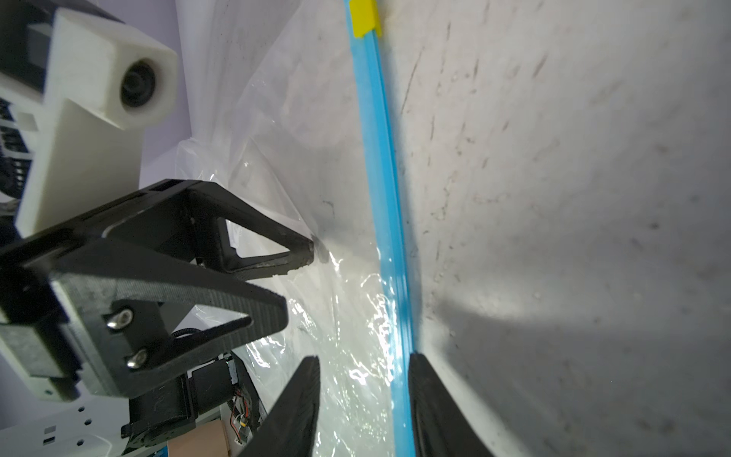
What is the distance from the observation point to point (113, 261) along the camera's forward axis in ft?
0.32

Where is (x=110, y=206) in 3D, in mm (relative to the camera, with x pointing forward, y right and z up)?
(130, -127, 7)

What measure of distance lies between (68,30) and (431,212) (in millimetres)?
132

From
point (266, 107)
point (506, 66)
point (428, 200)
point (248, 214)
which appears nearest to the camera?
point (506, 66)

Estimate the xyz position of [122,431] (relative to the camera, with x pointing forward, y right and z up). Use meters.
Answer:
(0.310, -0.289, -0.239)

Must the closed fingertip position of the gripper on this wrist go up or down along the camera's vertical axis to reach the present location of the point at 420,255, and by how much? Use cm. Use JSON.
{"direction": "up", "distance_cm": 3.8}

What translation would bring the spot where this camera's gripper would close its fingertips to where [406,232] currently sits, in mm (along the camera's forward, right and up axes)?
(13, 20, 46)

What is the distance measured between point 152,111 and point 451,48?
126 mm

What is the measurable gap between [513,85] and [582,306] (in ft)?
0.19

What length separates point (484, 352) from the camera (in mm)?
87

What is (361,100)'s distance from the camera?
11.6 centimetres

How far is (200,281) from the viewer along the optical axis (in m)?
0.10

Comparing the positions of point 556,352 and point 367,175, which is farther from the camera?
point 367,175

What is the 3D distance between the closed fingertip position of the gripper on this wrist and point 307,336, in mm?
118

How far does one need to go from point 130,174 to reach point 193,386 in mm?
359

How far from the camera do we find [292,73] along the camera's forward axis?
0.17m

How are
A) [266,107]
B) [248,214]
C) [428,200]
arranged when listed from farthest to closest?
[266,107]
[248,214]
[428,200]

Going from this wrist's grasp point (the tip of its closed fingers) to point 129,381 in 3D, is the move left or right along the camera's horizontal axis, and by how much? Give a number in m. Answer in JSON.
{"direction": "left", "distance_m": 0.098}

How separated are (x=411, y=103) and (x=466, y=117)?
0.077ft

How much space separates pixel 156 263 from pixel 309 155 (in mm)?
94

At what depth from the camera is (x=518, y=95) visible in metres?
0.07

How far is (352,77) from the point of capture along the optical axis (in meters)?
0.12

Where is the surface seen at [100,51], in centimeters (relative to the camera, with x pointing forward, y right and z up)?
(8.7, -8.9, 5.4)

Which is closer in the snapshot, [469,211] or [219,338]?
[469,211]

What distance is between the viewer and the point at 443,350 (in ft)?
0.33

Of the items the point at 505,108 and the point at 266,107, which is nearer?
the point at 505,108

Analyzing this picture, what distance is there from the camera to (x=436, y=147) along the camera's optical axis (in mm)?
90
